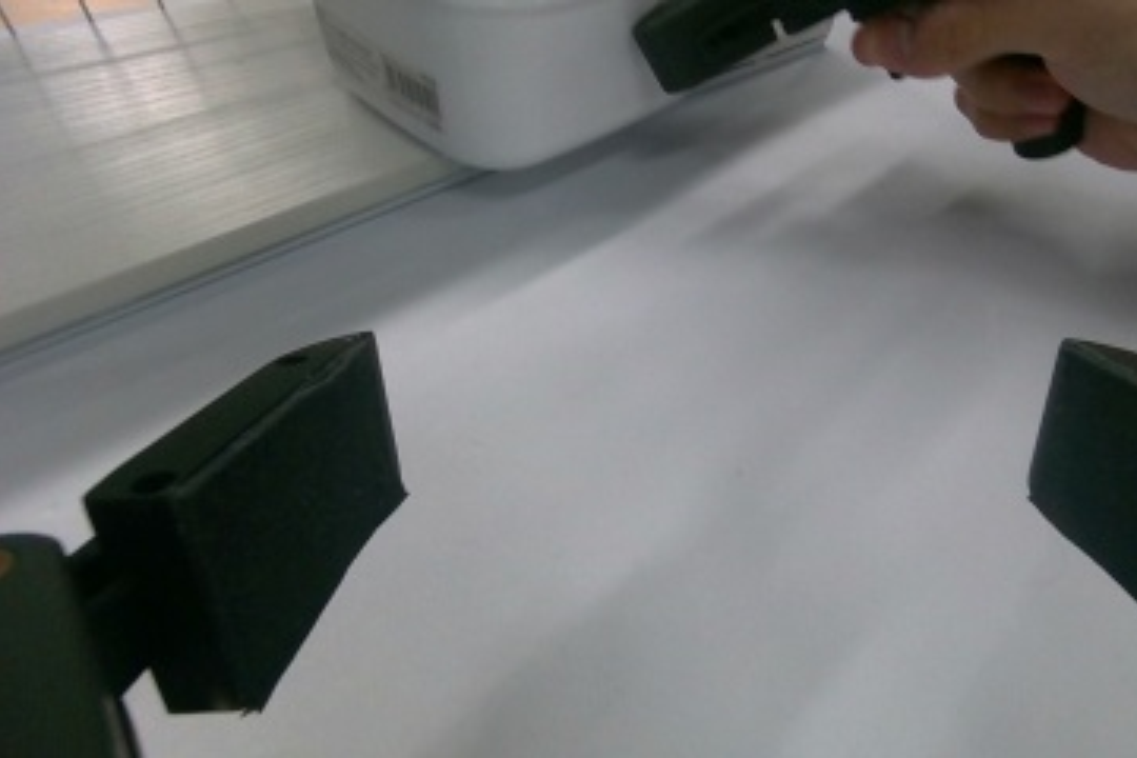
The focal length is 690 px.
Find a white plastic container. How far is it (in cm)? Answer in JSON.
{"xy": [506, 77], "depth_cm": 19.7}
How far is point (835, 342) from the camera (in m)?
0.22
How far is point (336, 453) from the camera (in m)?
0.08
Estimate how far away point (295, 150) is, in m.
0.23
